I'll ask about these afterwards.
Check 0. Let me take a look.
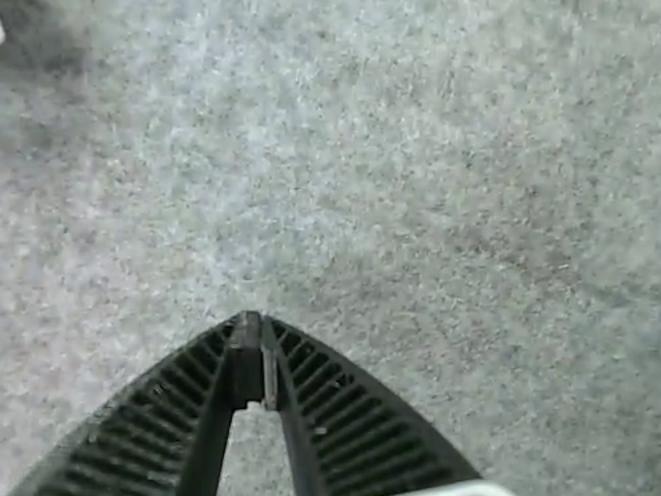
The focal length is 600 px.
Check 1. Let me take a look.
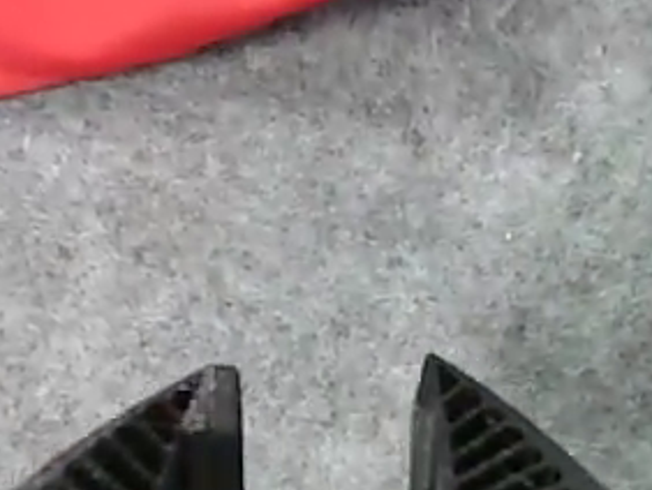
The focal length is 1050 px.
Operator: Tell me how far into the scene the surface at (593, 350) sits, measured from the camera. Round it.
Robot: about 7 in
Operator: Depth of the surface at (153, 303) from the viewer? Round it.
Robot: about 7 in
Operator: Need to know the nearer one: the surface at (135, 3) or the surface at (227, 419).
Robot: the surface at (227, 419)
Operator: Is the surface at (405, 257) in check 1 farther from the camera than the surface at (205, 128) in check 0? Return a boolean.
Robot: true
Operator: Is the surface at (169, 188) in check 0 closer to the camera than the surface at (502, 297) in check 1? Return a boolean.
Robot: true
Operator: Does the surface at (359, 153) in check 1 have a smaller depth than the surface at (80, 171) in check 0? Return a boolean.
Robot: false
